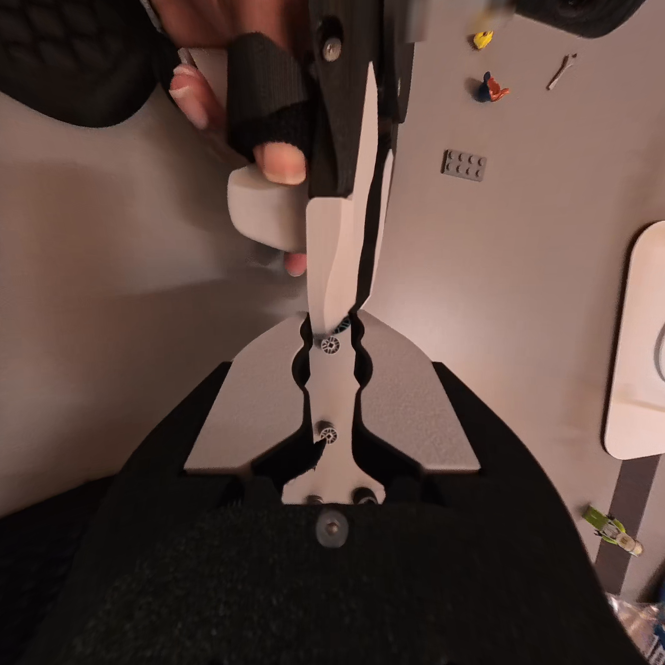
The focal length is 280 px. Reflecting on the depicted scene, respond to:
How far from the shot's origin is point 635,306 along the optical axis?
25.0 centimetres

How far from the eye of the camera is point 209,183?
187 millimetres

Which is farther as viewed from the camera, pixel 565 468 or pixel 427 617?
pixel 565 468

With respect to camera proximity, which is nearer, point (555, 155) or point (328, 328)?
point (328, 328)

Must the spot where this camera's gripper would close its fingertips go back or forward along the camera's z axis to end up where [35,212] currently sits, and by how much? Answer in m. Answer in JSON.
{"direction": "forward", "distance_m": 0.030}

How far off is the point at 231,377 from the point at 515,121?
0.271m

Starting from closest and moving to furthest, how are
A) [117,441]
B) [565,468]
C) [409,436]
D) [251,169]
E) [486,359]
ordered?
[409,436] → [251,169] → [117,441] → [486,359] → [565,468]

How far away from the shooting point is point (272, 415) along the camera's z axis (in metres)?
0.075

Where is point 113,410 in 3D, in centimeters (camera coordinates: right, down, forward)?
(-15.9, 5.7, 20.2)

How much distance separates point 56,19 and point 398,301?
251 millimetres

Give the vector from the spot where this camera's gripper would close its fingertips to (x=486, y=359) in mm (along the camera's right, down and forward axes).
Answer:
(133, 32, 97)

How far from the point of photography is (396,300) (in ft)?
0.723

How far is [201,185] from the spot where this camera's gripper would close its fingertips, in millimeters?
132

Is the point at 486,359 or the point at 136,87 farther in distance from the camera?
the point at 486,359

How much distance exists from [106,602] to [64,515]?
0.229m

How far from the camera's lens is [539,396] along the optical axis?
0.256m

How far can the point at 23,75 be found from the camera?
0.149m

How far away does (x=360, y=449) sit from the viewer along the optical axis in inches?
2.97

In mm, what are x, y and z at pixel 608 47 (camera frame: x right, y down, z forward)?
(208, -214, 210)

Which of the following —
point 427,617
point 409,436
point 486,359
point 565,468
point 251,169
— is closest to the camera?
point 427,617

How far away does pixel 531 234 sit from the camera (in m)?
0.228

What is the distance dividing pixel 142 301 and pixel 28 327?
0.239ft

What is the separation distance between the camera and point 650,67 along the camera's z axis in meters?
0.218

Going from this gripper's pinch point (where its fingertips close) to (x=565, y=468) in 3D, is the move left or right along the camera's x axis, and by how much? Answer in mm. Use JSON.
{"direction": "right", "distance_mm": 230}

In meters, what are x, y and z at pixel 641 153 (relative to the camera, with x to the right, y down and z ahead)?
(0.254, -0.147, 0.229)

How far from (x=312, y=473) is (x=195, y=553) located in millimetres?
206

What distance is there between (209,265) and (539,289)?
265mm
